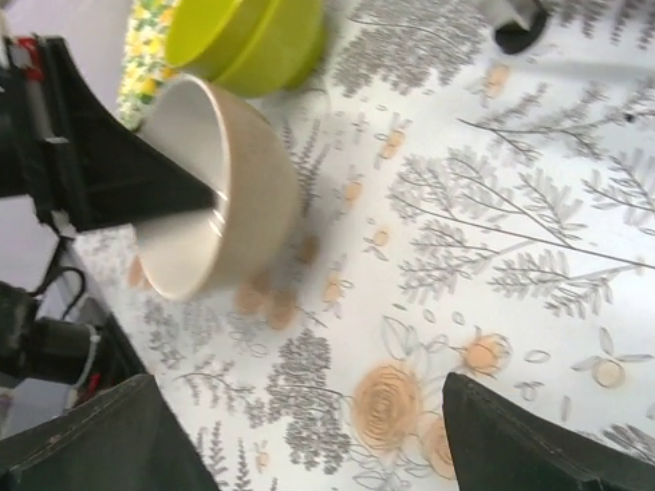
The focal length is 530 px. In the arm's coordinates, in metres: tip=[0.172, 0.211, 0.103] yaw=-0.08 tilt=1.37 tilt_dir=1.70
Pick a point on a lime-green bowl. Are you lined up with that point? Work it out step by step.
Lime-green bowl: at (257, 34)
Where the gripper would land, going straight down: (474, 432)
Offset right in the image ≈ -0.078 m
Offset up in the image ≈ 0.249 m
Image right, in the arm's axes = (cos(yaw), sin(yaw)) = (cos(-0.08), sin(-0.08)) = (0.997, -0.080)
Image up, in the arm's axes = (-sin(yaw), cos(yaw)) = (0.080, 0.997)
Move = offset right × image right + offset up × image up = -0.078 × (0.997, -0.080) + 0.249 × (0.080, 0.997) = (-0.058, 0.254) m
Goal = tip + move = (0.172, 0.211) + (-0.058, 0.254) = (0.114, 0.465) m
Distance to move = √((-0.058)² + 0.254²) = 0.261 m
Lined up (within 0.02 m)? 0.261 ≥ 0.02, so no
